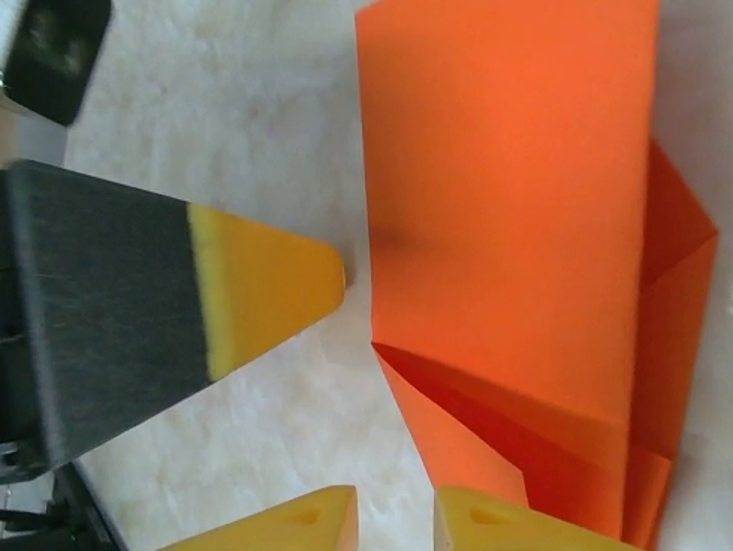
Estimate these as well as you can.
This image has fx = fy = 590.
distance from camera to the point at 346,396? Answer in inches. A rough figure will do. 8 inches.
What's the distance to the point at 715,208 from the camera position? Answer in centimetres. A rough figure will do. 12 centimetres.
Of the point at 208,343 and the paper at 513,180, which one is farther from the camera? The paper at 513,180.
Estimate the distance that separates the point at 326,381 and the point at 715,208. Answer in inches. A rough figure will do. 5 inches.
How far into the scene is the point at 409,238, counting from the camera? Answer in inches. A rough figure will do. 7 inches.
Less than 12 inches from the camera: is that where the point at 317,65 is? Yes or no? Yes.
